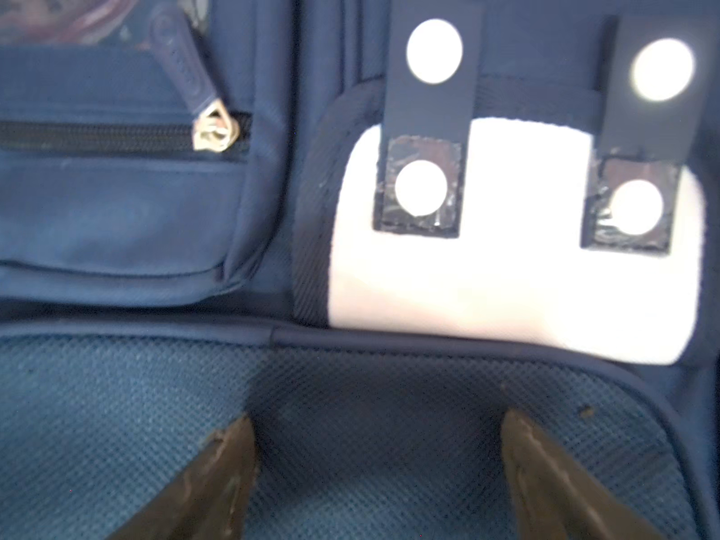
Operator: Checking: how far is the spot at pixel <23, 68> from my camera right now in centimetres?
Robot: 9.5
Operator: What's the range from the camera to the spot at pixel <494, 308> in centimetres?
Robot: 9.0
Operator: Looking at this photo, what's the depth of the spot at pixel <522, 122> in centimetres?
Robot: 8.8
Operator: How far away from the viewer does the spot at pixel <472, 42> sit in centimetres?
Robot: 8.4
